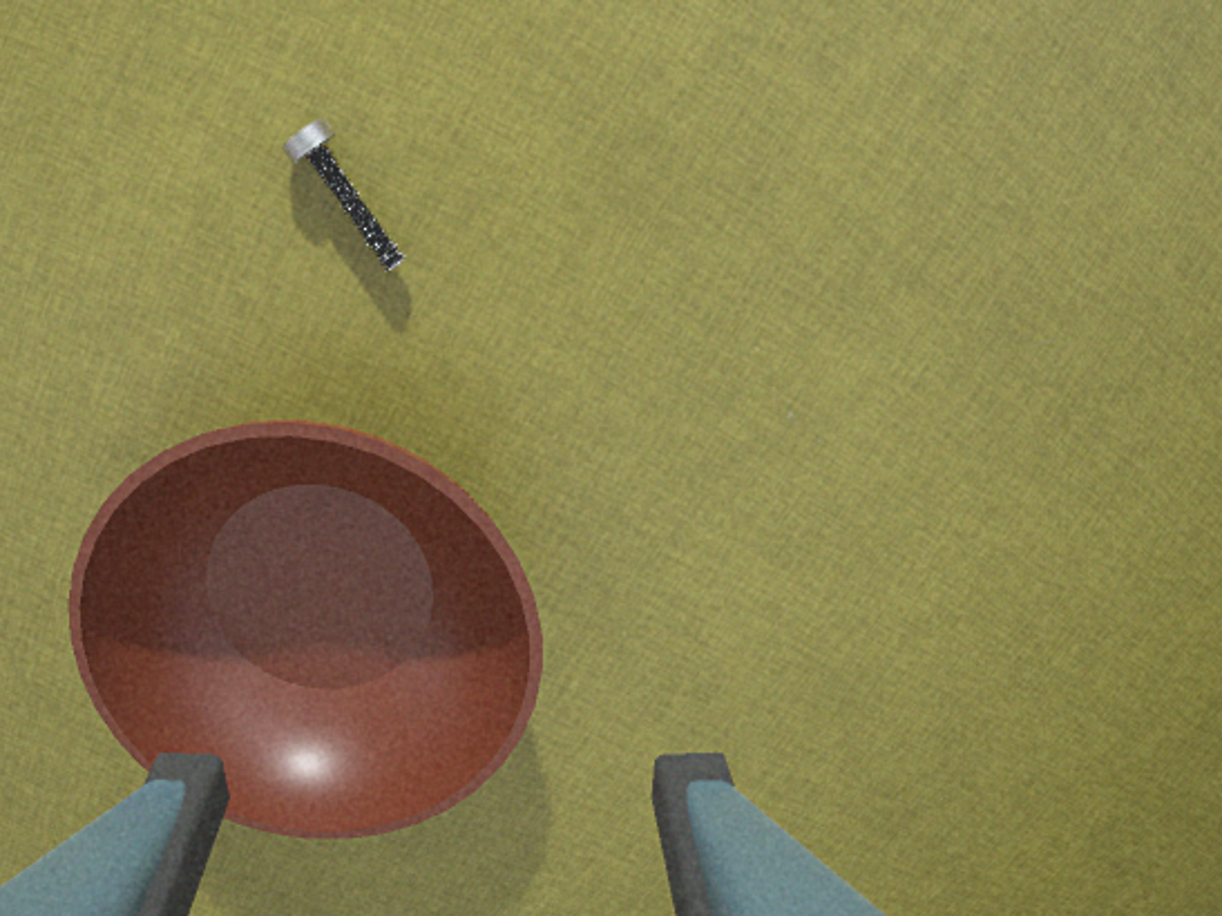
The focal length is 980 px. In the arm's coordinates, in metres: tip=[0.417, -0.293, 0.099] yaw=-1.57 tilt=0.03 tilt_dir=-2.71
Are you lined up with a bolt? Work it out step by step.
Bolt: at (342, 188)
Going straight down, the gripper lands at: (455, 504)
Offset right in the image ≈ -0.024 m
Offset up in the image ≈ 0.069 m
Image right, in the arm's axes = (cos(yaw), sin(yaw)) = (cos(-1.57), sin(-1.57)) = (0.001, -1.000)
Image up, in the arm's axes = (-sin(yaw), cos(yaw)) = (1.000, 0.001)
Move = offset right * image right + offset up * image up = -0.024 * (0.001, -1.000) + 0.069 * (1.000, 0.001) = (0.069, 0.024) m
Target = tip + move = (0.417, -0.293) + (0.069, 0.024) = (0.486, -0.269) m
Length of the move = sqrt(0.069^2 + 0.024^2) = 0.073 m
Lined up (within 0.02 m)? 0.073 >= 0.02, so no
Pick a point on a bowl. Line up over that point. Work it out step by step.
Bowl: at (307, 626)
Going straight down, the gripper lands at: (455, 504)
Offset right in the image ≈ -0.041 m
Offset up in the image ≈ -0.042 m
Image right, in the arm's axes = (cos(yaw), sin(yaw)) = (cos(-1.57), sin(-1.57)) = (0.001, -1.000)
Image up, in the arm's axes = (-sin(yaw), cos(yaw)) = (1.000, 0.001)
Move = offset right * image right + offset up * image up = -0.041 * (0.001, -1.000) + (-0.042) * (1.000, 0.001) = (-0.042, 0.041) m
Target = tip + move = (0.417, -0.293) + (-0.042, 0.041) = (0.375, -0.252) m
Length of the move = sqrt((-0.042)^2 + 0.041^2) = 0.059 m
Lined up to begin with (within 0.02 m)? 0.059 >= 0.02, so no
